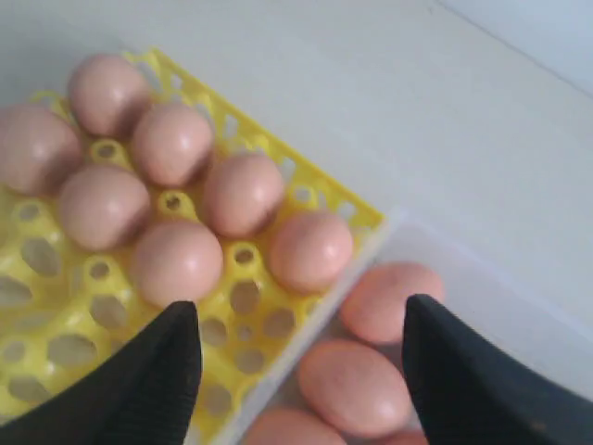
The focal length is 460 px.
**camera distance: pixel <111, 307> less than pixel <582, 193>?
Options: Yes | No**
Yes

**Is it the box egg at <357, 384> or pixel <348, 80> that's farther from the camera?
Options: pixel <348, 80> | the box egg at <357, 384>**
pixel <348, 80>

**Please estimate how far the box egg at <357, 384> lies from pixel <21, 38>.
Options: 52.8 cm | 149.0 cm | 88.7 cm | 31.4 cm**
31.4 cm

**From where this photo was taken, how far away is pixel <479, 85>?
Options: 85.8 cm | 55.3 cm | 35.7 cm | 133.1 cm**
35.7 cm

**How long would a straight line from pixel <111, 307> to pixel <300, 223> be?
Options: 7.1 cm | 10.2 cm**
10.2 cm

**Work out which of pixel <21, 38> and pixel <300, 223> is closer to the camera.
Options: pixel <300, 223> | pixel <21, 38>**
pixel <300, 223>

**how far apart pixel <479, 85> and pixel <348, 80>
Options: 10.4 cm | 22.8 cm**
10.4 cm

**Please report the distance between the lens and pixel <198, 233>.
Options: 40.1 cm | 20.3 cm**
20.3 cm

